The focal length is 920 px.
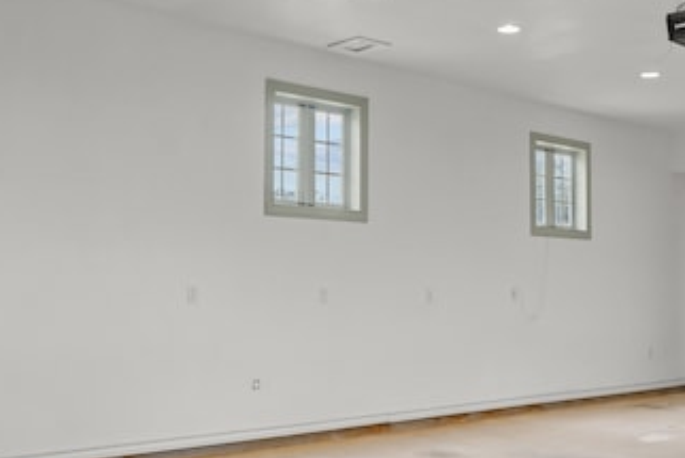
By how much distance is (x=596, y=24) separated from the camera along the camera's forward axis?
6.67 meters

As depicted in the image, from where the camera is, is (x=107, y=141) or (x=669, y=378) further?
(x=669, y=378)

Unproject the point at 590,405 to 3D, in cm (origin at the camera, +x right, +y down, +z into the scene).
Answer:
(267, 190, 972)

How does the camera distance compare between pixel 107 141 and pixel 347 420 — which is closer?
pixel 107 141

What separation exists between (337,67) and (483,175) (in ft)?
6.64

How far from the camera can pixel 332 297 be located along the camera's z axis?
25.2 feet

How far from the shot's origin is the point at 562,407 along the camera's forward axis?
9.51 metres

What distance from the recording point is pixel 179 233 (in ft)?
22.4

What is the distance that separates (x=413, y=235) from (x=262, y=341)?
1.86 metres

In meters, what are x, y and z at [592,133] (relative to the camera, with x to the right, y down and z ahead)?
(2.84, -1.09, 10.25)

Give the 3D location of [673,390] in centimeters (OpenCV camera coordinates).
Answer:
(404, 198, 1095)

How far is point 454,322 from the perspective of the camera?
8.60 meters

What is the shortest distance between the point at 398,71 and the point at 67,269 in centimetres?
350

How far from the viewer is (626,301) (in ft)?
34.5

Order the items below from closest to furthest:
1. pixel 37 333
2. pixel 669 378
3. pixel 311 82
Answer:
pixel 37 333
pixel 311 82
pixel 669 378

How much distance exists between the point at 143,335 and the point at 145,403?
0.47 metres

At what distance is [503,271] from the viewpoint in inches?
358

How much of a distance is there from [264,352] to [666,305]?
5997mm

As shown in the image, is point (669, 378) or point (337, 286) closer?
point (337, 286)

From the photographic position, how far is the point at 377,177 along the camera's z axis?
26.5ft

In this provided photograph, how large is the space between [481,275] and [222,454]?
10.5ft

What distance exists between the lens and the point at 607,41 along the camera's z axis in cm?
714

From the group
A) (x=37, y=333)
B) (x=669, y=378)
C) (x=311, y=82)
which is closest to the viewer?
(x=37, y=333)
